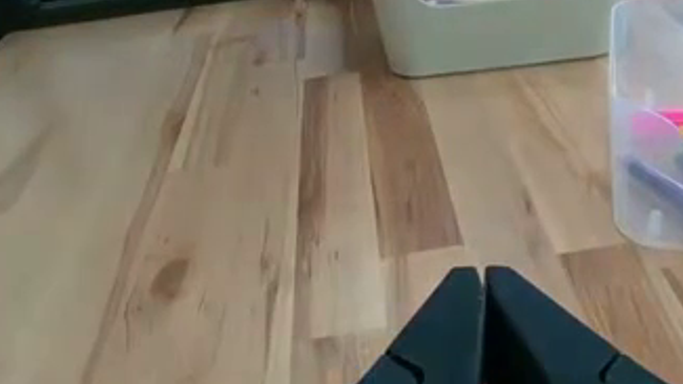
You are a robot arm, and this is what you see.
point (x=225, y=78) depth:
56.9cm.
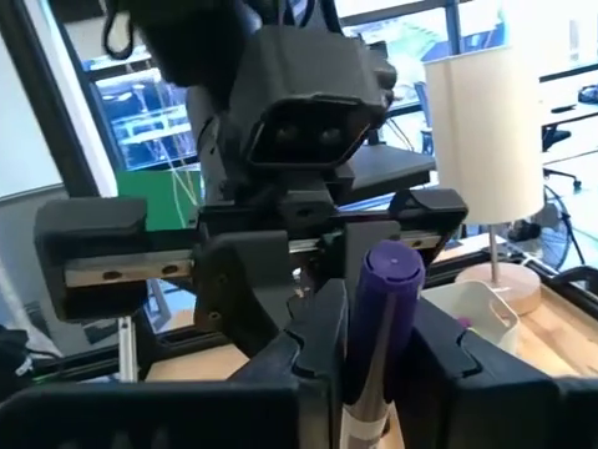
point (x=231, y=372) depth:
67.6cm.
